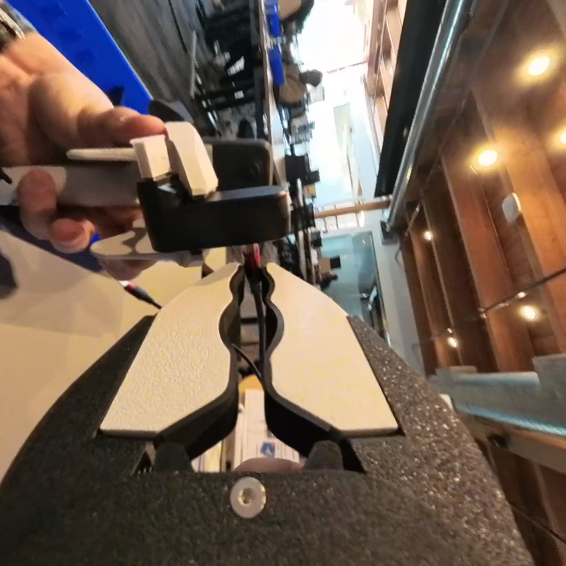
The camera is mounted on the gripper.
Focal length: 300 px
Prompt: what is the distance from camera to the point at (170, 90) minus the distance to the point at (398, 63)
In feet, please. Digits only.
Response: -7.2

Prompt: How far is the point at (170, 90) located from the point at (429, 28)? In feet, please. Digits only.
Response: 12.5

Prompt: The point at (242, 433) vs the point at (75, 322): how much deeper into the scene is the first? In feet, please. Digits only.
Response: 0.8

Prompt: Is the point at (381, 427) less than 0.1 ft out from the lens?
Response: nope

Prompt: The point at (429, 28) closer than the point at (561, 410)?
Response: nope

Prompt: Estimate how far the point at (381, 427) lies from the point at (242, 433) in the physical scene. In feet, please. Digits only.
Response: 2.0

